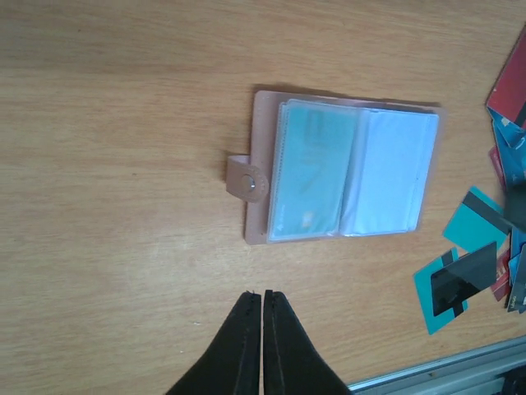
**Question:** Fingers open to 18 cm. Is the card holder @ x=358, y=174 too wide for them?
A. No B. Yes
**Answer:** A.

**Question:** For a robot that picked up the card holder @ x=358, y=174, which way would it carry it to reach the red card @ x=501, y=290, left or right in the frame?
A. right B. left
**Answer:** A.

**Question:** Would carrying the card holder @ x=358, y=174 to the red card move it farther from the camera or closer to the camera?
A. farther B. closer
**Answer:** A.

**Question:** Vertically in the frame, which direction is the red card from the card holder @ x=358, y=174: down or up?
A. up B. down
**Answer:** B.

